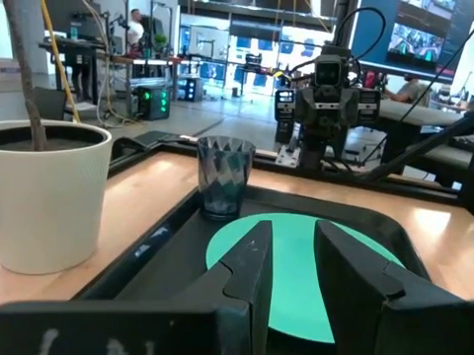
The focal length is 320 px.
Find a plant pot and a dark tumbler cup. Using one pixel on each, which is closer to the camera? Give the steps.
Plant pot: pixel (39, 188), depth: about 28.3 cm
Dark tumbler cup: pixel (225, 152), depth: about 45.2 cm
Compare the depths: 28.3 < 45.2
Answer: plant pot
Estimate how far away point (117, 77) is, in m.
4.61
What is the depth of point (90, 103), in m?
4.38
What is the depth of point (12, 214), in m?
0.29
